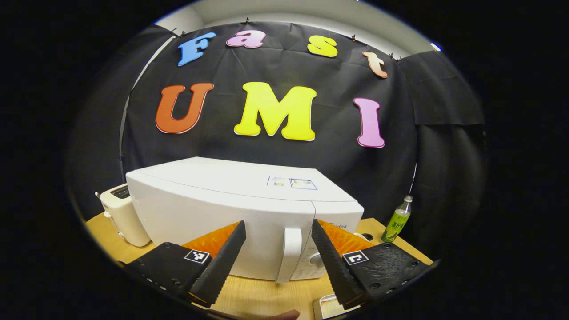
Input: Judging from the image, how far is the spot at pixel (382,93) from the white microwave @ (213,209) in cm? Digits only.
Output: 98.3
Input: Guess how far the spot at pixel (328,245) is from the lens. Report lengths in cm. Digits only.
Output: 9.5
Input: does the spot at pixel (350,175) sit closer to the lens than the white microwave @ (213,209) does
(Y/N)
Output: N.
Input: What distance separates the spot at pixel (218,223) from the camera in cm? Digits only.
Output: 16.4
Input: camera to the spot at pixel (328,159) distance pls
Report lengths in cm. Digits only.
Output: 62.6
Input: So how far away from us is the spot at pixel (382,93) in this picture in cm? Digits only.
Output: 60.7
